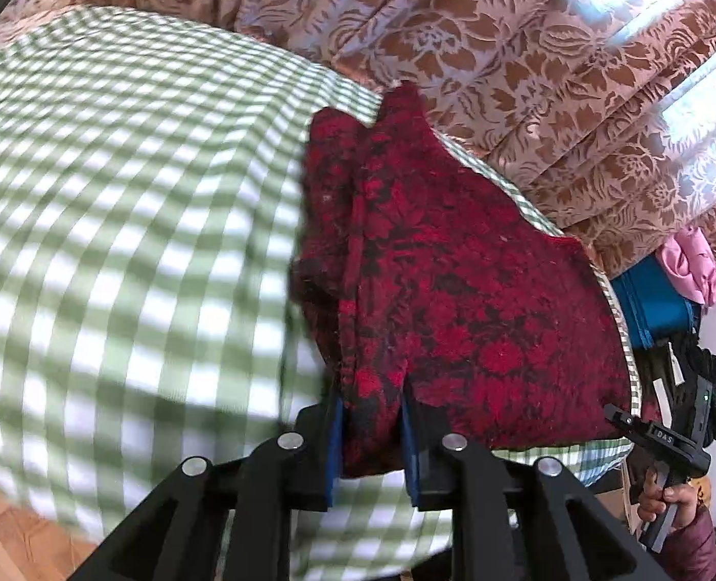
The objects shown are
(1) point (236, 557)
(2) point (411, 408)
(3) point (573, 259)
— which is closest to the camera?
(1) point (236, 557)

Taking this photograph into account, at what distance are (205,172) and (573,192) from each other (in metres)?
0.81

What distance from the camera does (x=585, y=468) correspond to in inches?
10.42

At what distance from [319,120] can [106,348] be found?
0.717 feet

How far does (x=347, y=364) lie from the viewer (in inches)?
4.42

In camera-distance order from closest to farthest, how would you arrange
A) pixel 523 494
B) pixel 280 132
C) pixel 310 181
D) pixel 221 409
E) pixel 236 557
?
pixel 236 557 → pixel 523 494 → pixel 221 409 → pixel 310 181 → pixel 280 132

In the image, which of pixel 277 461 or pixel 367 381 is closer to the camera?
pixel 277 461

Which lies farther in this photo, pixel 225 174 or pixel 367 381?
pixel 225 174

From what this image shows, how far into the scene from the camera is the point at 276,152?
22.4cm

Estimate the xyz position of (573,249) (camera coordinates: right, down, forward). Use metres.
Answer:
(0.303, -0.063, 0.367)

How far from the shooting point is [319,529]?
124 mm

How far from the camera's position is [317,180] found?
19.7 cm

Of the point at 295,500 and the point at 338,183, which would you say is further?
the point at 338,183

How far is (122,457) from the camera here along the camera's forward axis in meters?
0.09

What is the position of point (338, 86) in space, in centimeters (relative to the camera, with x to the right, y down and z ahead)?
(-2.9, -28.7, 37.3)

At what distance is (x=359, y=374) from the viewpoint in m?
0.11

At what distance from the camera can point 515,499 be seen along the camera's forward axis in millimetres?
59

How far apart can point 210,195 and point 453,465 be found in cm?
18.1

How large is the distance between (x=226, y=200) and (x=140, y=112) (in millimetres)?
131

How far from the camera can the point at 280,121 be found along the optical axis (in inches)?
9.87

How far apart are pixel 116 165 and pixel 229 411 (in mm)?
165

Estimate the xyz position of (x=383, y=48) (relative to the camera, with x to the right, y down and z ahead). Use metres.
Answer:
(0.039, -0.416, 0.419)

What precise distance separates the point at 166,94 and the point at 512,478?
1.108ft
